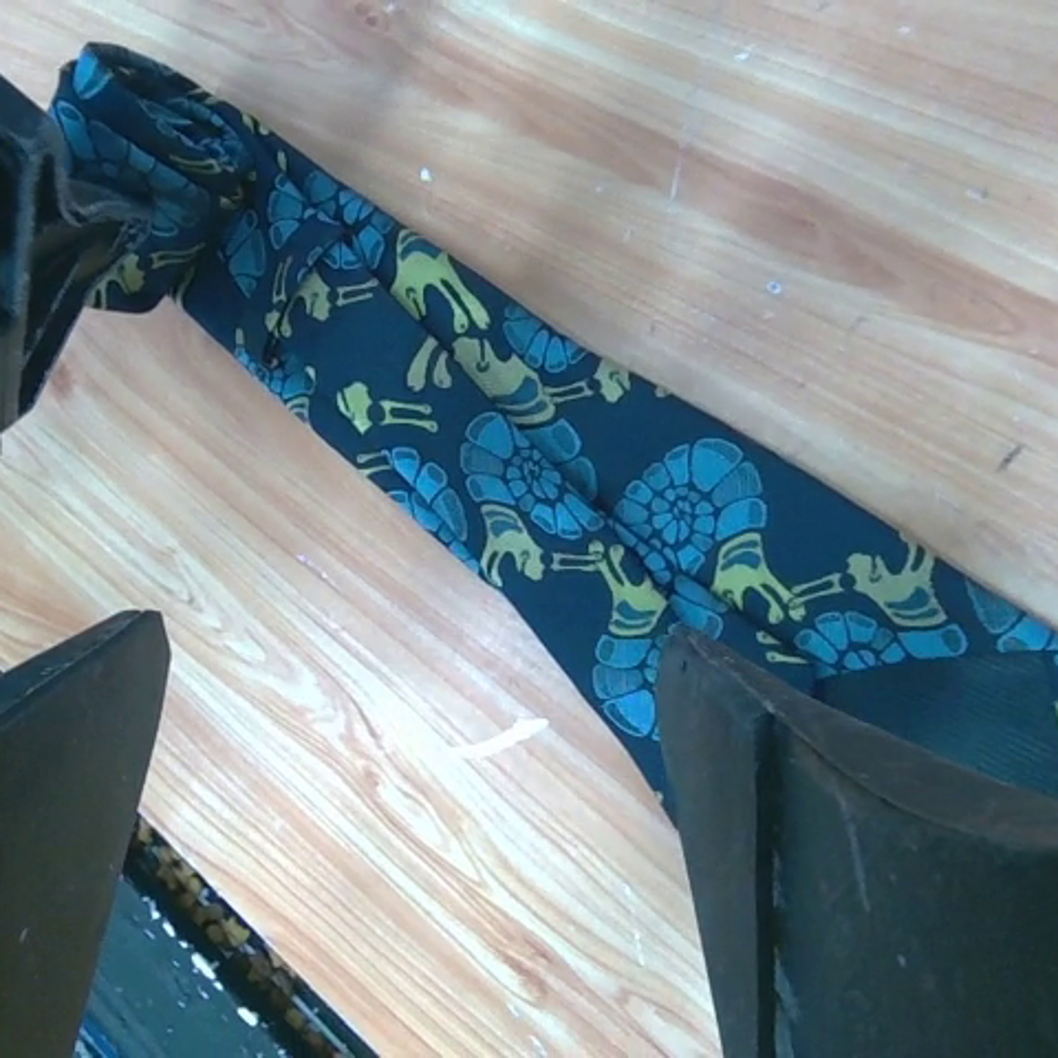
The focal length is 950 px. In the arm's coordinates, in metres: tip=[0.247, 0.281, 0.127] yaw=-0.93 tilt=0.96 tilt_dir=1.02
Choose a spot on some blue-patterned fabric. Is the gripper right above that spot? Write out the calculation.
Blue-patterned fabric: pixel (642, 527)
Where the gripper would land: (613, 589)
Gap right in the picture ≈ 0.006 m
Gap up in the picture ≈ 0.015 m
Picture right, in the arm's axes = (cos(yaw), sin(yaw)) = (cos(-0.93), sin(-0.93)) = (0.598, -0.802)
Picture up, in the arm's axes = (-sin(yaw), cos(yaw)) = (0.802, 0.598)
Move = gap right × picture right + gap up × picture up = 0.006 × (0.598, -0.802) + 0.015 × (0.802, 0.598) = (0.016, 0.004) m
Target = tip + move = (0.247, 0.281) + (0.016, 0.004) = (0.263, 0.285) m
Distance to move = √(0.016² + 0.004²) = 0.016 m
Lined up (within 0.02 m)? 0.016 < 0.02, so yes
